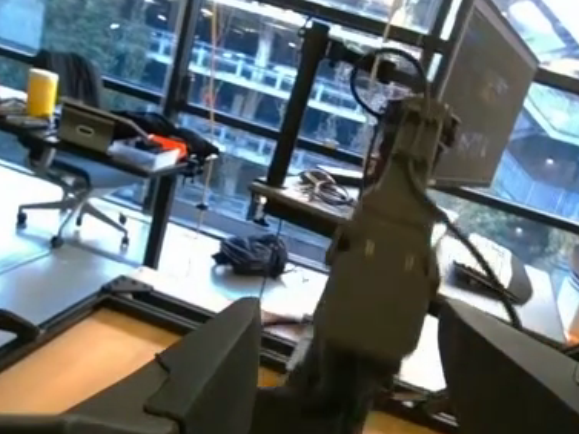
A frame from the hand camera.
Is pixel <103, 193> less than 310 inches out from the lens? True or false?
true
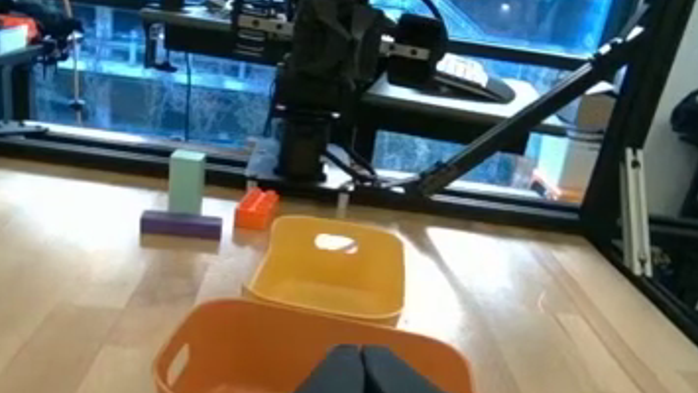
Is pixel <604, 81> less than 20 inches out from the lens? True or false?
false
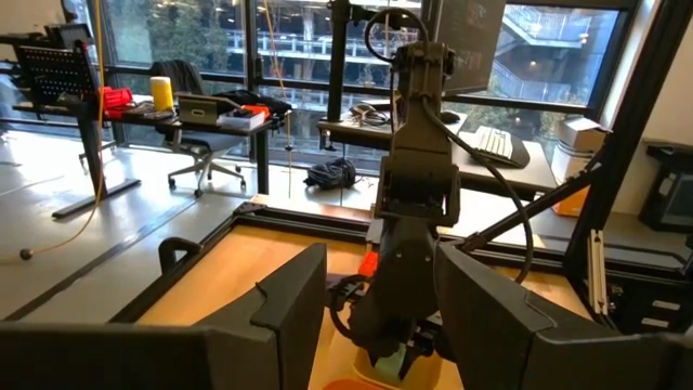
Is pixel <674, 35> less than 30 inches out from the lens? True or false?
true
